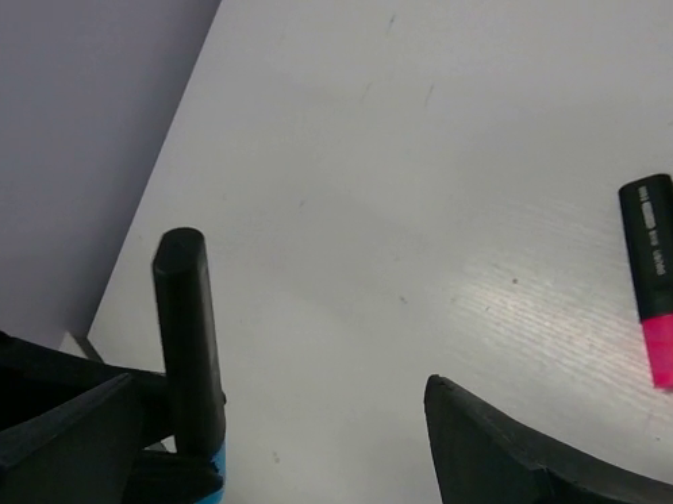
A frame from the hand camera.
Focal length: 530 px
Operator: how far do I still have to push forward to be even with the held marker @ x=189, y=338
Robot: 0.7cm ahead.
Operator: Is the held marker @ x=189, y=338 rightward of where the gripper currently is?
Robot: Nope
